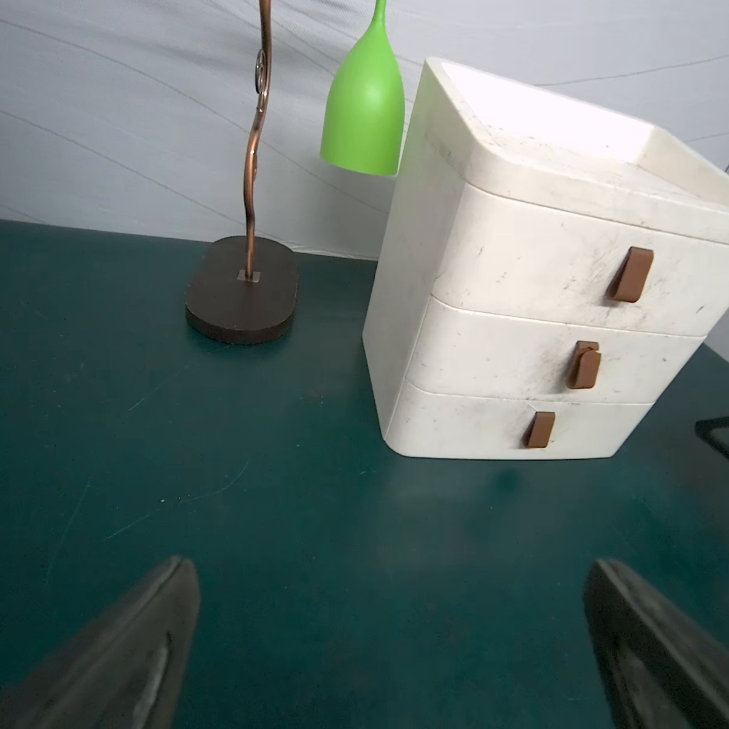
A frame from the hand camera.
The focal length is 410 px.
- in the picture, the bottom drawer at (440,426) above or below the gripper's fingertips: Above.
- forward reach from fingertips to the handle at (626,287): 215mm.
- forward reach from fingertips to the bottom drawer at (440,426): 231mm.
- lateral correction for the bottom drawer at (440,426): Right.
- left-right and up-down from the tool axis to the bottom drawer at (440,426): Right: 43mm, down: 127mm.
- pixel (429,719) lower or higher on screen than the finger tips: Lower.
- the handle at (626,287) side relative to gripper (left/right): Right.
